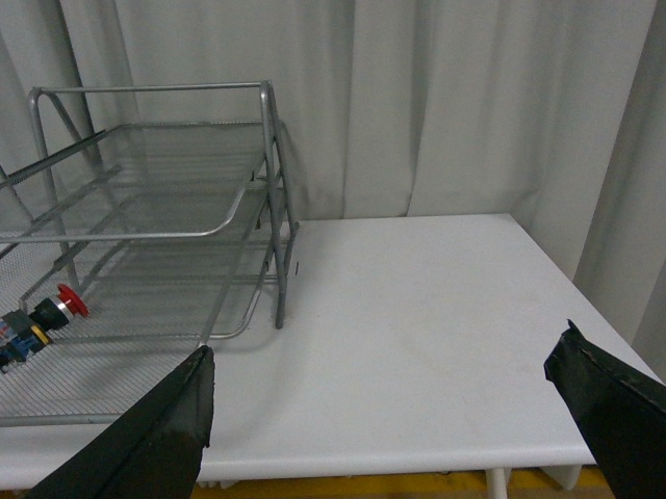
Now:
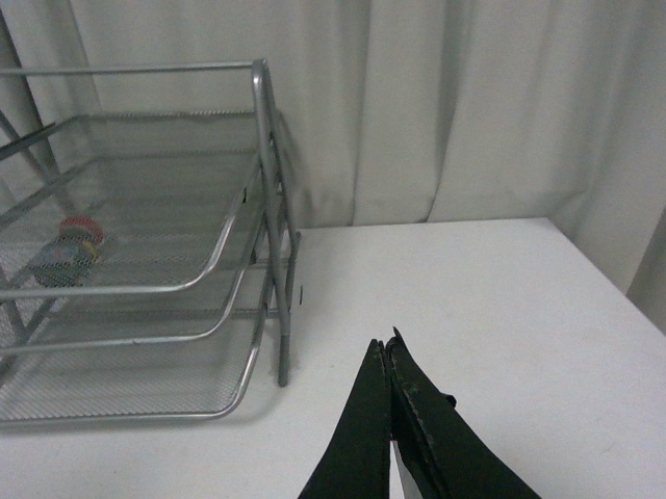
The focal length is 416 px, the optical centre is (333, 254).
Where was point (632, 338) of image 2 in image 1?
[559, 299]
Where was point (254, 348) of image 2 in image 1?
[257, 290]
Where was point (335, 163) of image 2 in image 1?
[327, 164]
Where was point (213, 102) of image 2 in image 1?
[229, 114]
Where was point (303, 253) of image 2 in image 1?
[300, 238]
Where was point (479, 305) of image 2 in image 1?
[440, 276]
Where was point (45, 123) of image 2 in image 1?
[96, 129]
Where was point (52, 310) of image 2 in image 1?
[99, 275]
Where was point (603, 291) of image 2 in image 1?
[543, 267]
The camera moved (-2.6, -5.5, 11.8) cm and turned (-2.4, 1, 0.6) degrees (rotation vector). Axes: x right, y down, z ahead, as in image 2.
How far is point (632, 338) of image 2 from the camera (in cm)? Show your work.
In image 1: (559, 299)
Lens distortion: small
Corrected for the turn = (559, 299) rotated by (2.4, -1, -0.6) degrees = (549, 279)
Disparity in x = 549 − 632 = -83 px
Pixels from centre = 549 − 333 = 216 px
Depth = (focal length × move right − pixels from centre × move ahead) / disparity = (416 × (-2.6) − 216 × 11.8) / (-83) = (-1081.6 − 2548.8) / (-83) = -3630.4 / (-83) = 43.7 cm
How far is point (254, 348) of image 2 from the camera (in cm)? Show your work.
In image 1: (257, 290)
Lens distortion: small
Corrected for the turn = (257, 290) rotated by (2.4, -1, -0.6) degrees = (250, 273)
Disparity in y = 273 − 348 = -75 px
Pixels from centre = 273 − 254 = 19 px
Depth = (focal length × move down − pixels from centre × move ahead) / disparity = (416 × (-5.5) − 19 × 11.8) / (-75) = (-2288 − 224.2) / (-75) = -2512.2 / (-75) = 33.5 cm
